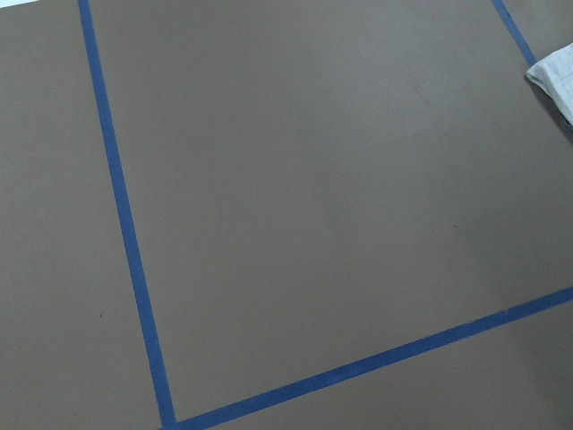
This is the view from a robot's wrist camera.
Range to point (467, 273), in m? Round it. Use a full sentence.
In camera coordinates, point (467, 273) has a depth of 0.34 m.
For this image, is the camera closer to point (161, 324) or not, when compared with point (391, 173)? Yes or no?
yes
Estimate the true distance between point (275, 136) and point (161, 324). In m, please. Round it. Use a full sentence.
Taking depth into account, point (275, 136) and point (161, 324) are 0.18 m apart.
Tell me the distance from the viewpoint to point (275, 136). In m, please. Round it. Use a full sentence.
The range from the camera to point (275, 136) is 0.37 m.
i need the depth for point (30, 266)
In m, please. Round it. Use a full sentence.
The scene depth at point (30, 266) is 0.32 m.
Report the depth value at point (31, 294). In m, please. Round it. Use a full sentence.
Measured from the camera, point (31, 294) is 0.31 m away.
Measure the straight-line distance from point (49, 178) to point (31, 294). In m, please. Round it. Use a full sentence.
The 3D distance between point (49, 178) and point (31, 294) comes to 0.09 m.
